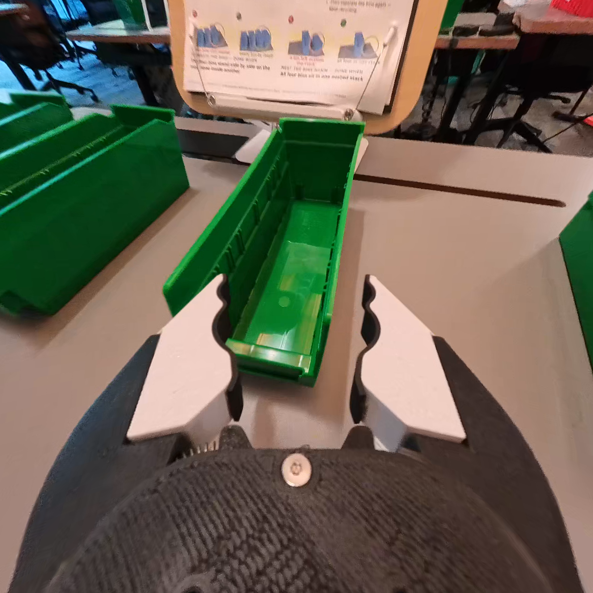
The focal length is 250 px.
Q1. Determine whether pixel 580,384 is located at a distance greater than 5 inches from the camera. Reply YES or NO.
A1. YES

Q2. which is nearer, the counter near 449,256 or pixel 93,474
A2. pixel 93,474

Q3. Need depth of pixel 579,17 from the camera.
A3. 39.7 inches

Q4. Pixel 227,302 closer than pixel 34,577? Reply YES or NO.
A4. NO

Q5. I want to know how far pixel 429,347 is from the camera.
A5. 3.3 inches

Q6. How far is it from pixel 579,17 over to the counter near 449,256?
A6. 63.4 inches

